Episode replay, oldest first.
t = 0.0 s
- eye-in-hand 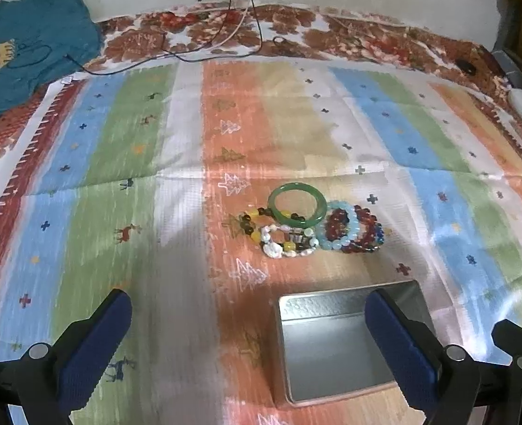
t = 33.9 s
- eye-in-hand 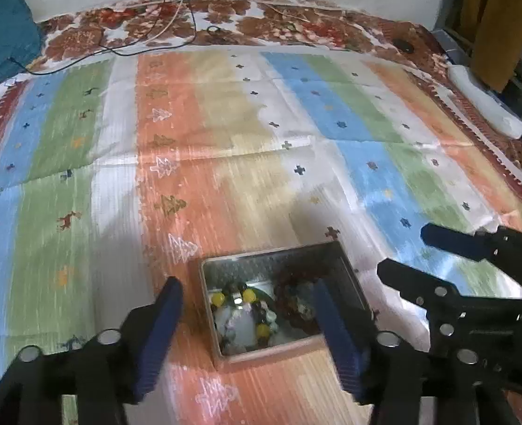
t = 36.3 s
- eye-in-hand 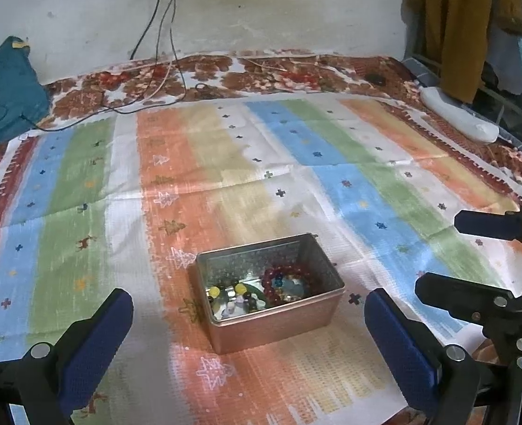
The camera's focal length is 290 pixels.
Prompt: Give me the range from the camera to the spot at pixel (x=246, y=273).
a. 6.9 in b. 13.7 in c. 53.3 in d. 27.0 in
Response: b

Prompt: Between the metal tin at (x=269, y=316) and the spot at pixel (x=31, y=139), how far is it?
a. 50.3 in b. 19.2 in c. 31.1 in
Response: c

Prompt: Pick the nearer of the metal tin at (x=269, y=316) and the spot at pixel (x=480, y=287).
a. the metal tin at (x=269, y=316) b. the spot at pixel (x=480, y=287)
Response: b

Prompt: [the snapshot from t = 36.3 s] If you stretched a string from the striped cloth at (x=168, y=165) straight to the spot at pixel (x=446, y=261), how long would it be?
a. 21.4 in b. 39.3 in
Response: a

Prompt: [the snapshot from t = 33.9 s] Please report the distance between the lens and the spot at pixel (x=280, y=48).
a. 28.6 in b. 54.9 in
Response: a

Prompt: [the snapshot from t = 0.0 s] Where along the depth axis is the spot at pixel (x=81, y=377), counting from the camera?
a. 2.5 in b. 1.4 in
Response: a

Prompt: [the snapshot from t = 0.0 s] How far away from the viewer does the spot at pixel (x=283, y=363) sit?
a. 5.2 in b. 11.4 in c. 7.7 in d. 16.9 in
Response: c

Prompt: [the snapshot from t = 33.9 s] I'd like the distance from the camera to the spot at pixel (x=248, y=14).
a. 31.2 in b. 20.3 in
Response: a

